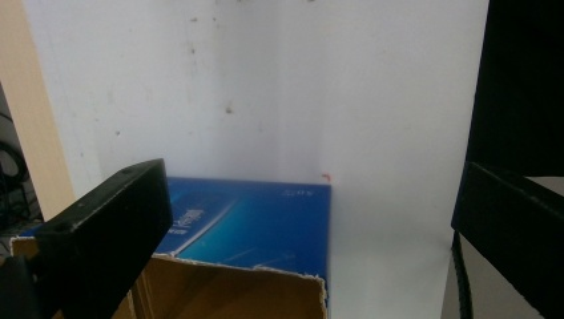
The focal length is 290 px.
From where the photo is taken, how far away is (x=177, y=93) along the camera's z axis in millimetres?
338

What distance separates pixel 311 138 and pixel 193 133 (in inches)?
5.62

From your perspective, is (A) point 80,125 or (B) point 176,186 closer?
(B) point 176,186

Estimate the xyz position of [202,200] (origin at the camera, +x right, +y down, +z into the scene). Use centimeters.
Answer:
(-8.3, 4.2, 30.2)

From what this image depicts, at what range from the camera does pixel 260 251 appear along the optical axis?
0.693 feet

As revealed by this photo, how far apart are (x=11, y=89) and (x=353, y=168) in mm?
451

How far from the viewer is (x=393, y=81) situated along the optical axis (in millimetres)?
294

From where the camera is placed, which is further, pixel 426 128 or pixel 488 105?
pixel 488 105

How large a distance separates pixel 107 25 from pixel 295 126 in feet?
0.809

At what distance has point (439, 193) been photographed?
0.319 meters

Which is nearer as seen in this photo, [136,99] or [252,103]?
[252,103]

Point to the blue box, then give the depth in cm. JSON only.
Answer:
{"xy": [253, 225], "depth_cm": 25.0}

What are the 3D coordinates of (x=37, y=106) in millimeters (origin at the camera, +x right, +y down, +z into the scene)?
(-322, -70, 377)

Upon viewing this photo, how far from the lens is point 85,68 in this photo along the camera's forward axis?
13.75 inches

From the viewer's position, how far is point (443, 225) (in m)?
0.328

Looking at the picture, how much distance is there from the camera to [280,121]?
0.326 meters

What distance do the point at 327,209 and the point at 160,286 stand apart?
0.169 metres

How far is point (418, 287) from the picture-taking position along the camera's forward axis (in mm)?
357
